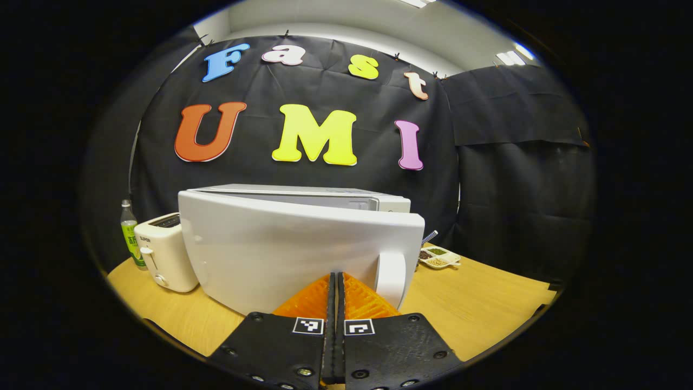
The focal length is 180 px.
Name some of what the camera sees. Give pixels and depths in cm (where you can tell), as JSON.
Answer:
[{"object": "toaster", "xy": [162, 254]}, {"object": "sectioned dish", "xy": [438, 258], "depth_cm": 49.9}, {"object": "tabletop", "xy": [476, 314]}, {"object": "handle", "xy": [391, 278], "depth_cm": 12.1}, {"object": "microwave", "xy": [303, 244], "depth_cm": 14.6}]

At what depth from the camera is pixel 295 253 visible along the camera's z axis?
0.482 ft

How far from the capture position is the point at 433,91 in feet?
2.964

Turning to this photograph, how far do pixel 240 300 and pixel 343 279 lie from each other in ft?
0.550

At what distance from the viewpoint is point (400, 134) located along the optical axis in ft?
2.586

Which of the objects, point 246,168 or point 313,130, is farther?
point 313,130

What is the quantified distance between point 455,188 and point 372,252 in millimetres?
1072

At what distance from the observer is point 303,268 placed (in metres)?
0.149

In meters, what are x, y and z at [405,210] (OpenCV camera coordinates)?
(0.109, 0.028, 0.300)

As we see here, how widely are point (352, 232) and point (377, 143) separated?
2.302 feet

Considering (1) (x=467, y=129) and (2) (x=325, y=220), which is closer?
(2) (x=325, y=220)

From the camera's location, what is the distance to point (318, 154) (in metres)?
0.661

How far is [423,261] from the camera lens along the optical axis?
1.596 feet

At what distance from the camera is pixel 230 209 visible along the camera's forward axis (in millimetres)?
144

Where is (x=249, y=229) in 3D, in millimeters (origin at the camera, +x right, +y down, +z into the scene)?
(-92, 36, 145)

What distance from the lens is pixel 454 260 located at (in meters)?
0.465

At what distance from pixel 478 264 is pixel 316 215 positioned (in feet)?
2.048

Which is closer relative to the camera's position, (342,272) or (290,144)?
(342,272)
